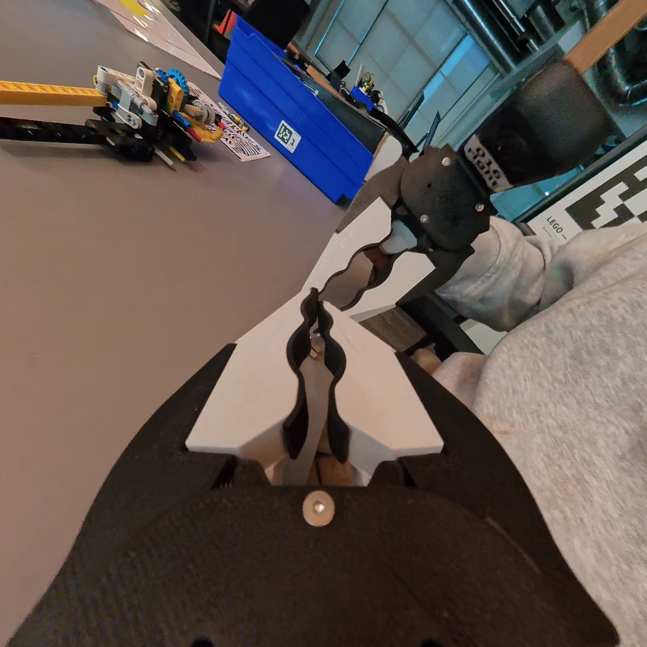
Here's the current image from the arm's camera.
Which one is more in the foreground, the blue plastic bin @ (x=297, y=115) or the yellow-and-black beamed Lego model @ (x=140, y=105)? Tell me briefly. The yellow-and-black beamed Lego model, it seems.
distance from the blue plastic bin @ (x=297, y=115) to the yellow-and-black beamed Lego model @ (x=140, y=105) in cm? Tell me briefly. It comes to 30.9cm.
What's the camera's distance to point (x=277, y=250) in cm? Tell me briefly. Around 28.7cm.
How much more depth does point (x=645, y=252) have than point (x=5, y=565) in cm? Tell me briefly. Approximately 14.7cm.
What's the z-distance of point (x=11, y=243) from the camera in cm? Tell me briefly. Approximately 13.2cm.
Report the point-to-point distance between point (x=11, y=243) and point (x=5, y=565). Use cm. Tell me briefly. My estimate is 13.5cm.
